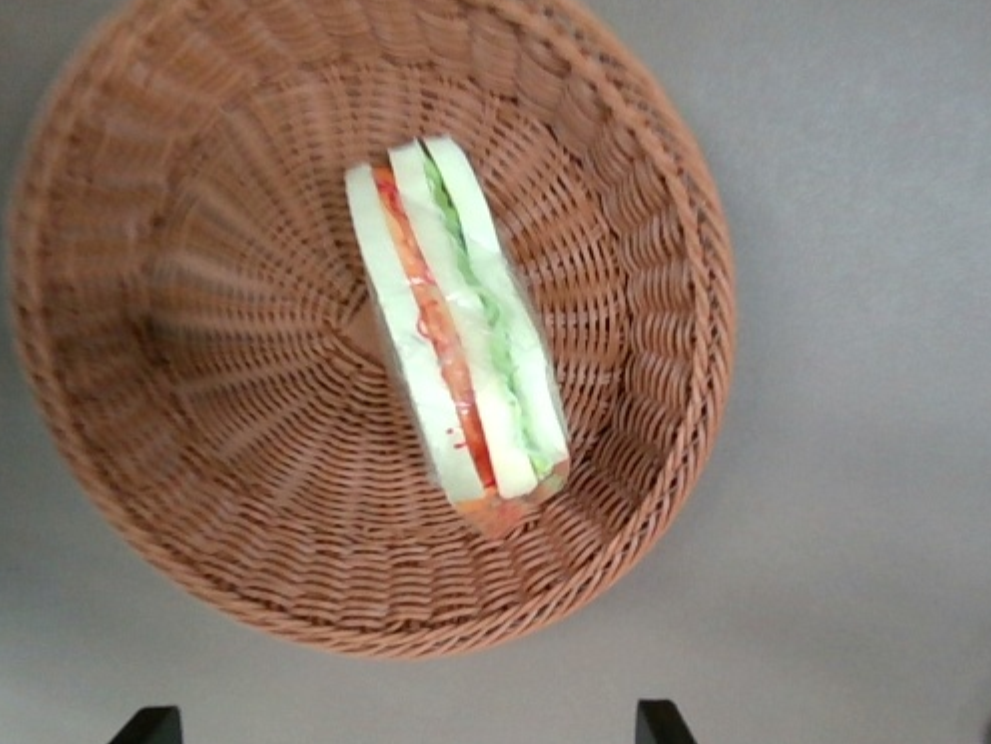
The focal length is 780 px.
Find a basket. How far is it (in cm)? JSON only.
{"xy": [146, 449], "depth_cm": 35.6}
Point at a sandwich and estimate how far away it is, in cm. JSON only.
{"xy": [458, 351], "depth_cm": 26.9}
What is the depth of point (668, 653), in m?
0.418
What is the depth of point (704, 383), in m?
0.302
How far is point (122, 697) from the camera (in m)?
0.449
